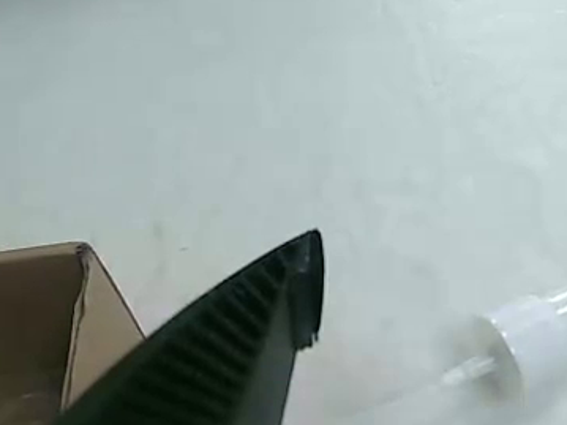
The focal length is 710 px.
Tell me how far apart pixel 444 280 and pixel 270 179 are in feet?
0.263

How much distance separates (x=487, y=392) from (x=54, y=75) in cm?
24.1

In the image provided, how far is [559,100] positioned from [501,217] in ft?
0.224

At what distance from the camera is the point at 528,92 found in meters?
0.288

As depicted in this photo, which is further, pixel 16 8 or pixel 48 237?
pixel 16 8

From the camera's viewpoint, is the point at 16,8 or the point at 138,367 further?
the point at 16,8

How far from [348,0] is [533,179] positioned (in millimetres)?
143

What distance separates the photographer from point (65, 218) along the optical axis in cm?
28.1

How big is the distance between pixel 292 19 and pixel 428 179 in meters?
0.123

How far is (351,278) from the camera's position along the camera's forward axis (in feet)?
0.797

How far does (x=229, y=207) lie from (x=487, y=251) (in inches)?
3.79

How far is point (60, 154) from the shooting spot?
304mm

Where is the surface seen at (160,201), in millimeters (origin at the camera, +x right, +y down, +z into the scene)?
(-47, -5, 279)

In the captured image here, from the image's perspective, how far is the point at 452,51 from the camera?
0.312 m

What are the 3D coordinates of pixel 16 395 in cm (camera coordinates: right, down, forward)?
(-8.0, 5.5, 23.1)

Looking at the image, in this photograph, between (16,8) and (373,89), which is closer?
(373,89)

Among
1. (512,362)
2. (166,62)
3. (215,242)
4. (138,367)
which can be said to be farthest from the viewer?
(166,62)

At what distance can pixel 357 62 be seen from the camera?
31.6cm

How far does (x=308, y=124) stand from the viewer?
295mm

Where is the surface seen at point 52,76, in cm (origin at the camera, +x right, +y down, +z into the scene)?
(-10.6, -6.3, 33.9)

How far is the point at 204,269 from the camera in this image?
10.05 inches

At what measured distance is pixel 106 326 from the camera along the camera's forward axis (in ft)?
0.649

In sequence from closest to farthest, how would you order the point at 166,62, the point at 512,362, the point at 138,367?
1. the point at 138,367
2. the point at 512,362
3. the point at 166,62
